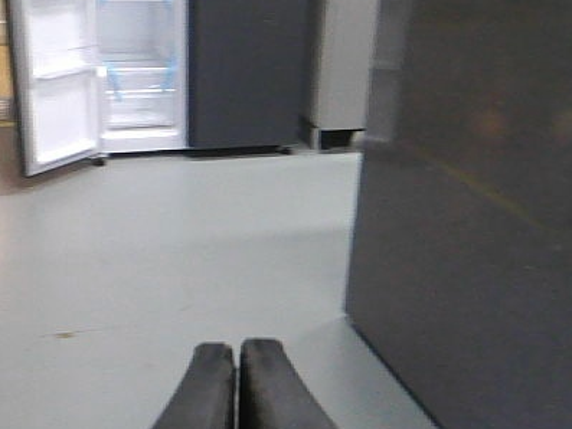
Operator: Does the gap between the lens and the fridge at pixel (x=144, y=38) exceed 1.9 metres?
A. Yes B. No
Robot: A
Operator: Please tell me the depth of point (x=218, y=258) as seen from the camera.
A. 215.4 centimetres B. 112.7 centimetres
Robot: A
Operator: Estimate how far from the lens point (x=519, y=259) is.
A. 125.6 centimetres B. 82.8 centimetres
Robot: A
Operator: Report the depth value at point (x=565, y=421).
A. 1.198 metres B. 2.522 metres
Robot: A
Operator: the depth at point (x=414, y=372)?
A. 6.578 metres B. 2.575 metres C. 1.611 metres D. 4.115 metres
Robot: C
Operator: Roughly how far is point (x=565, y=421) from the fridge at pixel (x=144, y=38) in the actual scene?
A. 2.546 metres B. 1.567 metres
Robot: A
